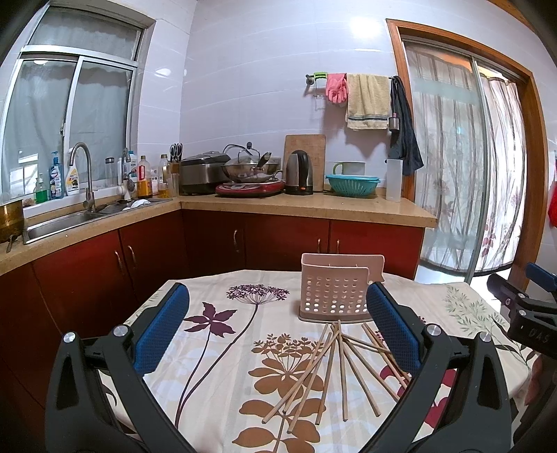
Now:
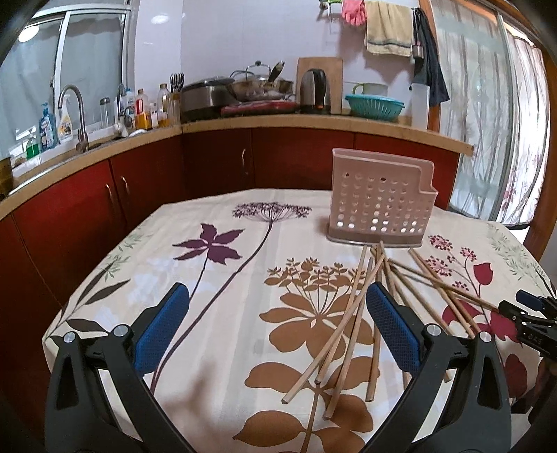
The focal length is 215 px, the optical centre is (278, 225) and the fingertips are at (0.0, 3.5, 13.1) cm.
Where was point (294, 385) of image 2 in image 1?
[269, 413]
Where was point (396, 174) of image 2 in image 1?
[348, 274]
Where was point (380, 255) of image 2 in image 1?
[336, 331]
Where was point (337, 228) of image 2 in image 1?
[305, 311]
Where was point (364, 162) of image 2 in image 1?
[322, 268]
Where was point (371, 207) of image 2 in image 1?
[329, 297]
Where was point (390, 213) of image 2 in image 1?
[345, 300]
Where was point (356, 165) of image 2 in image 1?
[317, 270]
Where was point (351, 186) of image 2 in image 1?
[314, 284]
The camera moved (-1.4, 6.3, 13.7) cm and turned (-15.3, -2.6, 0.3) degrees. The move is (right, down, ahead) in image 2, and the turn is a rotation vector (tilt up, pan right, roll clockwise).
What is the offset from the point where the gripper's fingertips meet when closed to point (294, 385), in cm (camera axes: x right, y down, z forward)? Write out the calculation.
In image 1: (269, 413)
Lens distortion: too large to triangulate
Depth by eye ~ 15.7 cm
Right of the camera ~ 1.5 cm
Down from the camera ~ 14.8 cm
Offset = (right, down, depth) - fingertips = (1.5, 14.8, 15.7) - (0.0, 3.5, 13.1) = (1.5, 11.3, 2.6) cm
Would closing now pinch that exact spot? no
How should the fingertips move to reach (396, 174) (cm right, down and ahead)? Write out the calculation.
In image 1: (348, 274)
Lens distortion: too large to triangulate
Depth by eye ~ 27.4 cm
Right of the camera ~ 17.3 cm
Down from the camera ~ -7.5 cm
Offset = (right, down, depth) - fingertips = (17.3, -7.5, 27.4) - (0.0, 3.5, 13.1) = (17.3, -11.0, 14.3) cm
Would closing now pinch that exact spot? no
